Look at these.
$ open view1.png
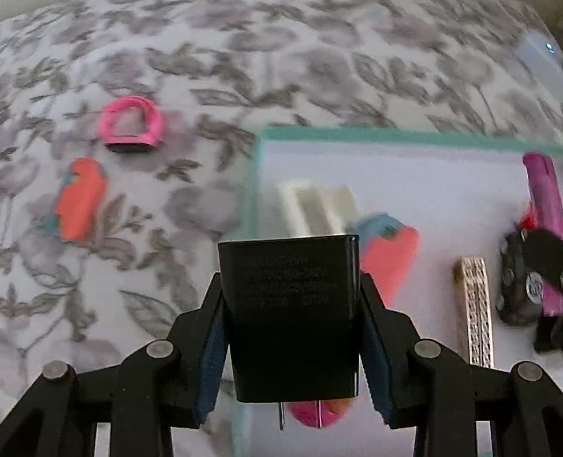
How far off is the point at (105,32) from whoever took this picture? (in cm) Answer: 35.7 centimetres.
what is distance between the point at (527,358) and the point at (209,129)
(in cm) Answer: 31.2 centimetres.
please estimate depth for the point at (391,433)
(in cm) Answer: 19.7 centimetres.
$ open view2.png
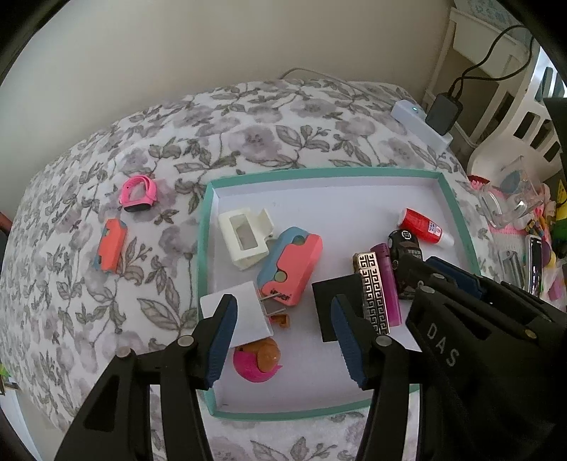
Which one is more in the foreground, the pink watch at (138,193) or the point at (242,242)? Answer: The point at (242,242).
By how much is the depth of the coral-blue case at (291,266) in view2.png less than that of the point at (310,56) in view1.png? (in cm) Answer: 12.3 centimetres.
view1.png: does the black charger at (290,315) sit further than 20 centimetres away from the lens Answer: No.
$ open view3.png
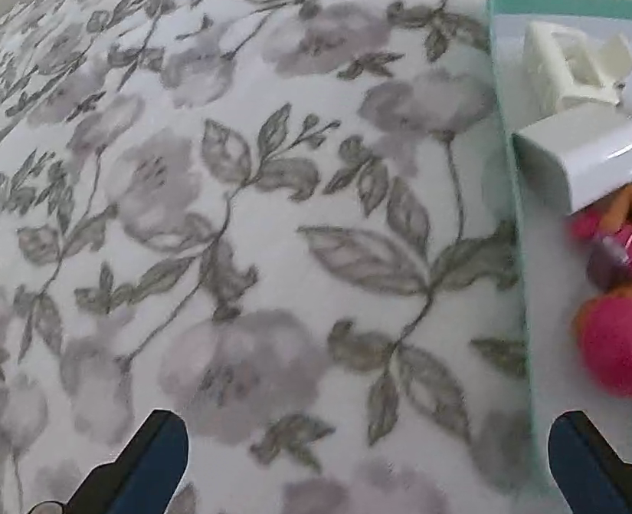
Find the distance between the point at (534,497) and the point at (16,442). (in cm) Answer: 27.3 centimetres.
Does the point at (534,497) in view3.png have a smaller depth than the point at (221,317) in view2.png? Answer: No.
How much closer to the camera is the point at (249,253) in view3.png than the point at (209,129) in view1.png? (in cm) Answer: 5.8 centimetres.
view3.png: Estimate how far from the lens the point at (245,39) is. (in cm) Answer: 28.7 centimetres.
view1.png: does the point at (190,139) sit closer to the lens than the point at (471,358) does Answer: No.
